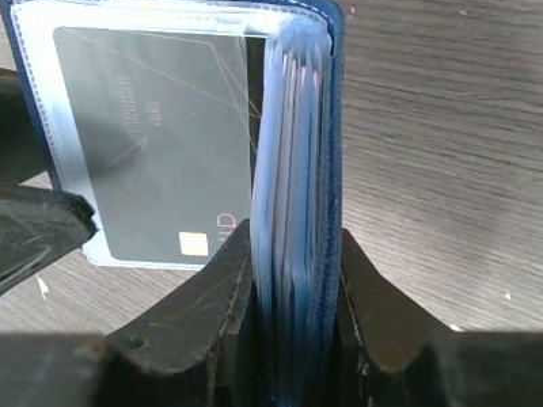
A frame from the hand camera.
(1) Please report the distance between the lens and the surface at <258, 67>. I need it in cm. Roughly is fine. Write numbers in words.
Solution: Fourteen centimetres.
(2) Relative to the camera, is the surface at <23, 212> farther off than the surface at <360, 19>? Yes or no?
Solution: No.
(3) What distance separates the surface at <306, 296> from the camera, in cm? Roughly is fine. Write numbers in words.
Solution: Ten centimetres.
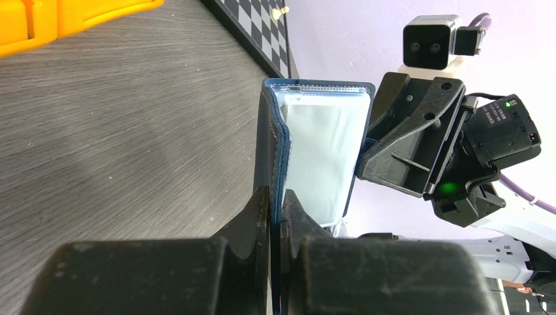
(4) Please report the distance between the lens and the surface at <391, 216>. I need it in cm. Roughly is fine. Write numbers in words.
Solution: Eighty-two centimetres.
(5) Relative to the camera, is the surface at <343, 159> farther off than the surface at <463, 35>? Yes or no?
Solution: No.
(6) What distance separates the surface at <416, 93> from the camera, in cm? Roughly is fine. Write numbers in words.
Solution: Twenty-five centimetres.
